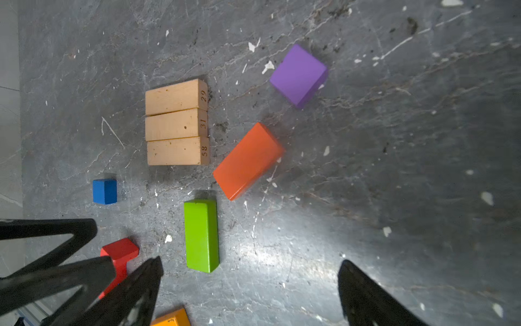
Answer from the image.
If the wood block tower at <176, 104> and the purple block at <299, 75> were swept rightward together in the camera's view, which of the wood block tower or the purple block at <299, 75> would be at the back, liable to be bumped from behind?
the wood block tower
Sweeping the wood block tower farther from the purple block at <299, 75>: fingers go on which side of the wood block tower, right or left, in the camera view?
right
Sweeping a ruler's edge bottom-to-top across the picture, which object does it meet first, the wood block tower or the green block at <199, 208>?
the green block
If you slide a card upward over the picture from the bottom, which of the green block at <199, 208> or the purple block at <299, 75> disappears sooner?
the green block
